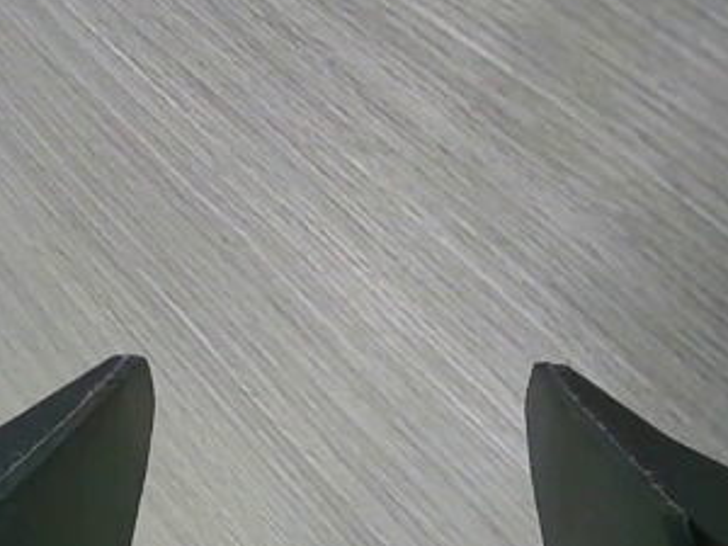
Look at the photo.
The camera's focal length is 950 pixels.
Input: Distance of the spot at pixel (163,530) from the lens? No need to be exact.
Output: about 31 centimetres
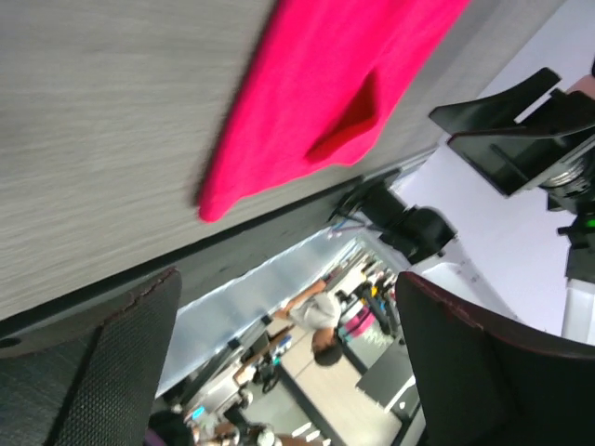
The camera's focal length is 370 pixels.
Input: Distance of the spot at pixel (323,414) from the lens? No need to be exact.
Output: about 431 centimetres
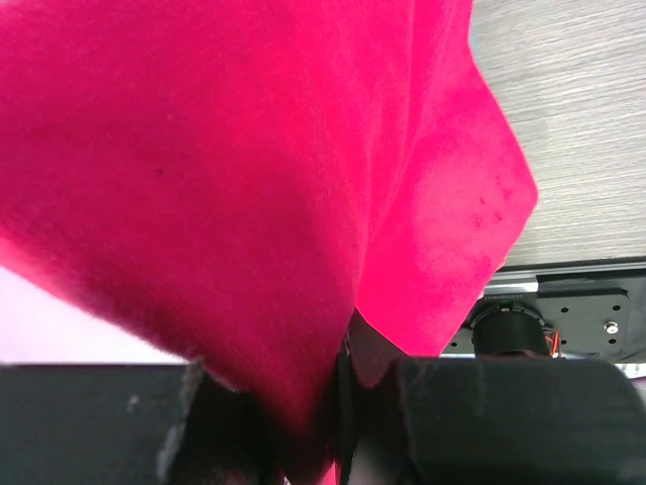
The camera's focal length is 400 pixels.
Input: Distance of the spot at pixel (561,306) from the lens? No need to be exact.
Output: about 36 centimetres
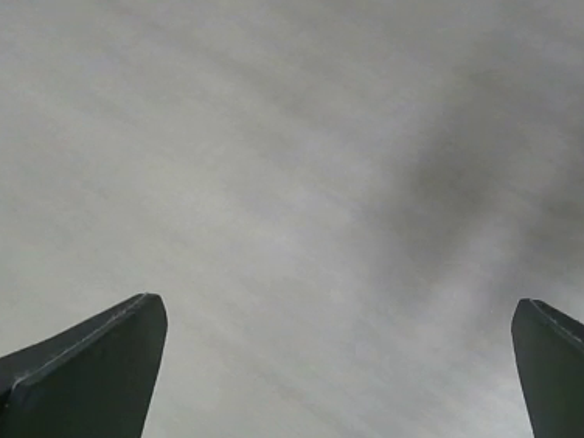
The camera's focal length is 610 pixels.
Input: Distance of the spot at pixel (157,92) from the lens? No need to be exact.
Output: about 29 centimetres
